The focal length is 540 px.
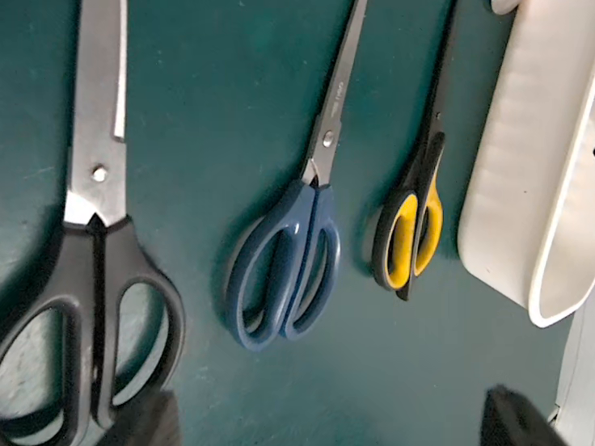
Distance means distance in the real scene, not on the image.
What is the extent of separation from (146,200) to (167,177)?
0.40 inches

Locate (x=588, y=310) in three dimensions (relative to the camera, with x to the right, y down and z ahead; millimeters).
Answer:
(389, 104, 727)

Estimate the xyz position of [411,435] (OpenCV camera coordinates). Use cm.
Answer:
(8.5, 14.0, 42.3)

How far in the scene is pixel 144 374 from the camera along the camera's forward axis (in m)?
0.220

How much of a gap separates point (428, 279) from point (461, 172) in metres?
0.069

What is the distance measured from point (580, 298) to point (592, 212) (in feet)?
0.222

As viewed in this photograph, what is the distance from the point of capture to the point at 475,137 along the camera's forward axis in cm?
34.5

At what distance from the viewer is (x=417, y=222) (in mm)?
307

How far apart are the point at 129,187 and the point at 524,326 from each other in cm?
46.7

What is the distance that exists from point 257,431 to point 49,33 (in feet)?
0.663

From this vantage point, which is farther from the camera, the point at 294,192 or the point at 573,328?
the point at 573,328

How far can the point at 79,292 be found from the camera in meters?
0.177

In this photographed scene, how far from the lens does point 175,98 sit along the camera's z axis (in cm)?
18.3

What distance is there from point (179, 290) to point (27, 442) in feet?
0.204

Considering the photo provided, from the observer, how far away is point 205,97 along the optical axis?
0.626 feet

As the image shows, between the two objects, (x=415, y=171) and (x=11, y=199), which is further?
(x=415, y=171)

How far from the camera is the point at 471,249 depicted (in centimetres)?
35.9

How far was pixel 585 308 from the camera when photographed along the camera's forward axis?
73.0 centimetres

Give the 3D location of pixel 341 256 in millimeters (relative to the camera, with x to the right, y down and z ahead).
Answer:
(24, 14, 284)

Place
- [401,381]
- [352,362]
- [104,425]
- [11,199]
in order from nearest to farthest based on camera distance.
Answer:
[11,199] < [104,425] < [352,362] < [401,381]

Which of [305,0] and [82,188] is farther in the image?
[305,0]

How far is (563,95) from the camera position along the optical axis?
299 mm

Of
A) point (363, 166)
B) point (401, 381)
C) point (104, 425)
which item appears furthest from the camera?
point (401, 381)
